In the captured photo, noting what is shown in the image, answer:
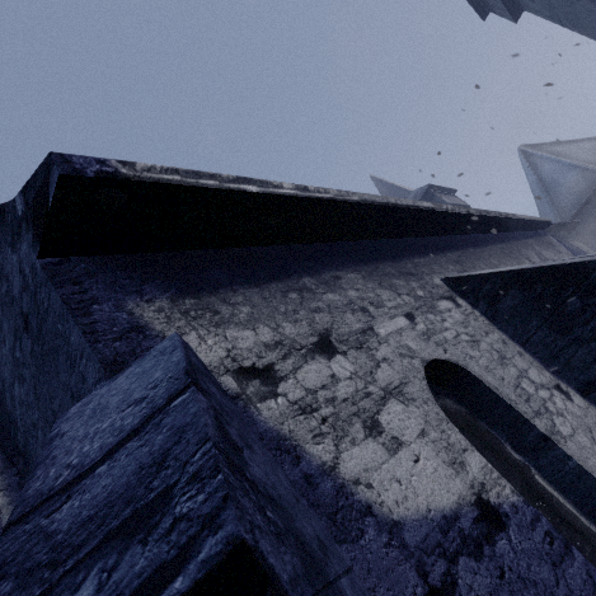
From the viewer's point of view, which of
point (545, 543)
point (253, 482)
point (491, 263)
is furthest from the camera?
point (491, 263)

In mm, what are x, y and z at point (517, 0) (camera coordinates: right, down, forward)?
(8144, -10975, 14344)

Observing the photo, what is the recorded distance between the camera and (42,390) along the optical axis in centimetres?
304

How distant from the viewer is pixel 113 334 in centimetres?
242

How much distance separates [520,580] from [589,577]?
0.60 m

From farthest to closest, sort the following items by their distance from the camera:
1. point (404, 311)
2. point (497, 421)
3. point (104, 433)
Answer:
point (404, 311), point (497, 421), point (104, 433)

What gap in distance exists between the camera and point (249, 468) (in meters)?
1.24

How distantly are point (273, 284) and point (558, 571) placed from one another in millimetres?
2750

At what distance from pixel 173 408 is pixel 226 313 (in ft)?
5.33

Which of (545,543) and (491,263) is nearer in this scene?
(545,543)

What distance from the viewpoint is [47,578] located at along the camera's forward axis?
0.94m

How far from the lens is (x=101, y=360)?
225cm

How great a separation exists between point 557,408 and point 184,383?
12.5 feet

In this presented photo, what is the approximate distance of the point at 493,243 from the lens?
26.2ft

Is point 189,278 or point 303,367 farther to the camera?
point 189,278

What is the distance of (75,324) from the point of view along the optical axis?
2.38m

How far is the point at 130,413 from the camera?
1551 mm

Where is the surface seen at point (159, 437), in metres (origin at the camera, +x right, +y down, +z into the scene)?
(-0.39, 0.41, 1.22)

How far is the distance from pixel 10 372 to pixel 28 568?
3136 millimetres

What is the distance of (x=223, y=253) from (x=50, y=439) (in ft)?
6.57

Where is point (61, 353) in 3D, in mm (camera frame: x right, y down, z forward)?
(-1422, 341, 2624)

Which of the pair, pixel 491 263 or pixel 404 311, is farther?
pixel 491 263

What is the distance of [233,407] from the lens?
2126 mm
